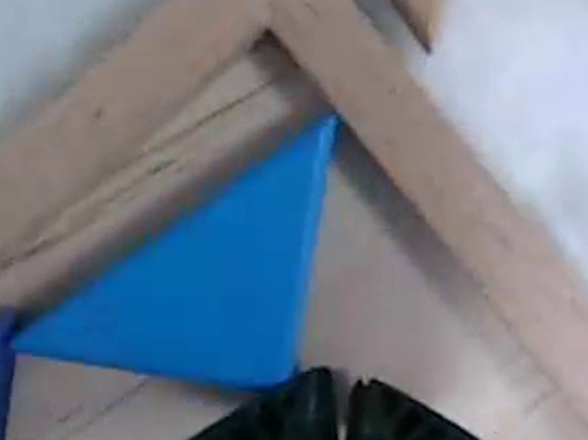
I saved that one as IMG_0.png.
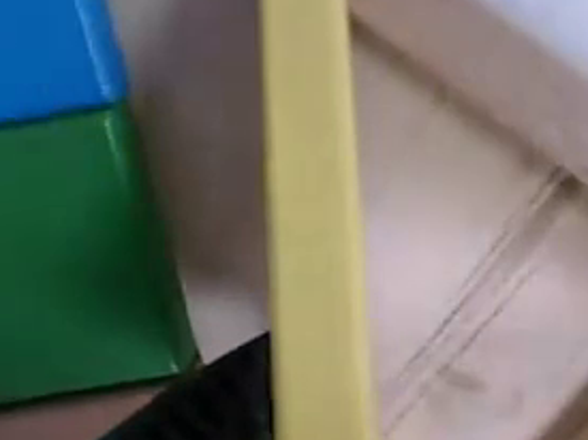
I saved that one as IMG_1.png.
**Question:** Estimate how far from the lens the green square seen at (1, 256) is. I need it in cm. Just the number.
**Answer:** 12.5

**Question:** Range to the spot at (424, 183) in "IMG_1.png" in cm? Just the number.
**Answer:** 12.3

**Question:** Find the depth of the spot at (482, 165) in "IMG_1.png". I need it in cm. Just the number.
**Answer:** 12.2

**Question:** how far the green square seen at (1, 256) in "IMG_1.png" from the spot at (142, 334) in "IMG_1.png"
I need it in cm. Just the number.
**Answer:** 2.0

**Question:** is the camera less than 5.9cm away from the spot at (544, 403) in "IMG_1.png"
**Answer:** nope

